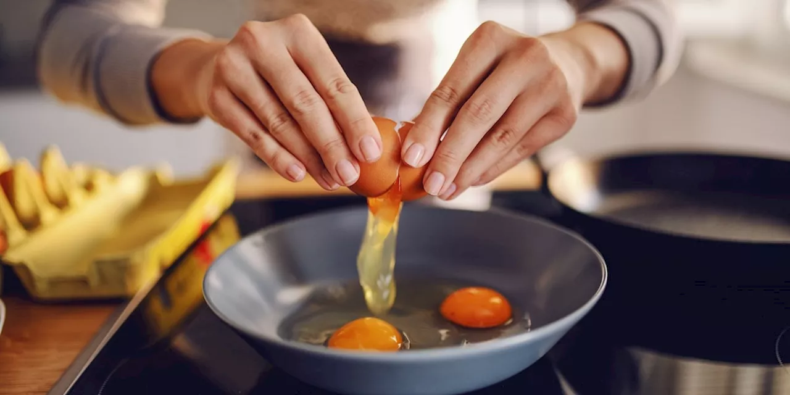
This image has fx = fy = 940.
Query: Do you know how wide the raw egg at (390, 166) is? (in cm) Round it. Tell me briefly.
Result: To fit around the raw egg at (390, 166), the fingers should spread 5 cm.
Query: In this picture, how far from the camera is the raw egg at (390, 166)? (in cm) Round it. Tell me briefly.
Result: The distance between the lens and the raw egg at (390, 166) is 63 cm.
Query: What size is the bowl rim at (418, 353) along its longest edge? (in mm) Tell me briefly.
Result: A ruler laid along the bowl rim at (418, 353) would read about 212 mm.
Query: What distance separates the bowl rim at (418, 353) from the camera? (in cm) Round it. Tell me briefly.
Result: The bowl rim at (418, 353) is at a depth of 51 cm.
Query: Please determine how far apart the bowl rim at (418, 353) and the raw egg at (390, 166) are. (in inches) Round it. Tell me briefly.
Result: The distance from the bowl rim at (418, 353) to the raw egg at (390, 166) is 6 in.
